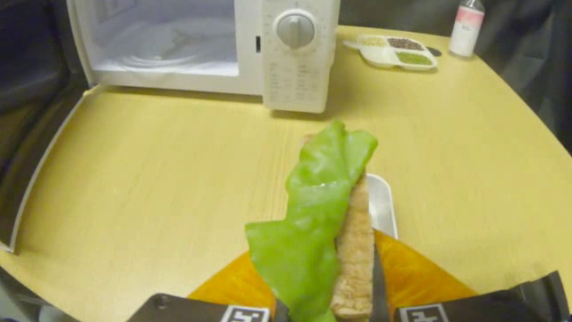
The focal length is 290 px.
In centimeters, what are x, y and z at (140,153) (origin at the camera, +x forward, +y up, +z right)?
(33.3, 0.3, -18.7)

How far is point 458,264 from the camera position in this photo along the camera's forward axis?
224mm

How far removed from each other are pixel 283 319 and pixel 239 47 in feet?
1.146

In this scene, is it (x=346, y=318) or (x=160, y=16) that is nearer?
(x=346, y=318)

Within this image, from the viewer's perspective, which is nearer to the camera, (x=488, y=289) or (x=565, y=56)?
(x=488, y=289)

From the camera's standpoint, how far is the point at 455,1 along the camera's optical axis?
1.771 feet

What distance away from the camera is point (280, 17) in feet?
0.878

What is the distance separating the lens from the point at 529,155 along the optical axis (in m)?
0.316

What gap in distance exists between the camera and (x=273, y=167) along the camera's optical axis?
32.2 centimetres

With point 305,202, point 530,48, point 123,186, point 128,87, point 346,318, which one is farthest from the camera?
point 530,48

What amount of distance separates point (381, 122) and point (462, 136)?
12.5 centimetres

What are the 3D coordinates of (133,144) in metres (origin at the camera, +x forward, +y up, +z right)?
(0.345, 0.017, -0.206)

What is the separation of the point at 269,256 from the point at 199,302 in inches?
1.37

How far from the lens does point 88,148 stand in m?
0.336

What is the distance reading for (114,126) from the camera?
368mm

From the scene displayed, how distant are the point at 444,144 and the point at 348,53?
1.008 ft

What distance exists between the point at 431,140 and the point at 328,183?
0.288 meters

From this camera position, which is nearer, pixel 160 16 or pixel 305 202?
pixel 305 202

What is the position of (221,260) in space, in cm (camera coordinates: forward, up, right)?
(24.3, -10.4, -6.1)

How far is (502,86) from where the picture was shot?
18.17 inches

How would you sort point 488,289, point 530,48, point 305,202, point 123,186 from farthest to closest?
1. point 530,48
2. point 123,186
3. point 488,289
4. point 305,202

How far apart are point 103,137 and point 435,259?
44.3 centimetres

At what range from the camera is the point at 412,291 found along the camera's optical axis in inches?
3.45
